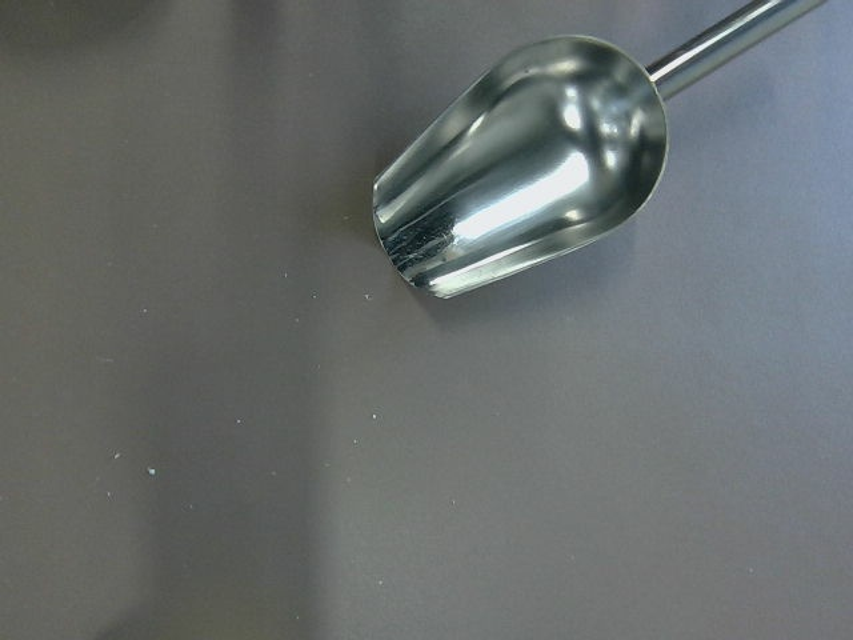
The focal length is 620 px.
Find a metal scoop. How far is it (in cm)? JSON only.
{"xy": [527, 168], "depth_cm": 30.5}
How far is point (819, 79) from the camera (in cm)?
33.5
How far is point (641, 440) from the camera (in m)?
0.329
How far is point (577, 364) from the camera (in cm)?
32.8
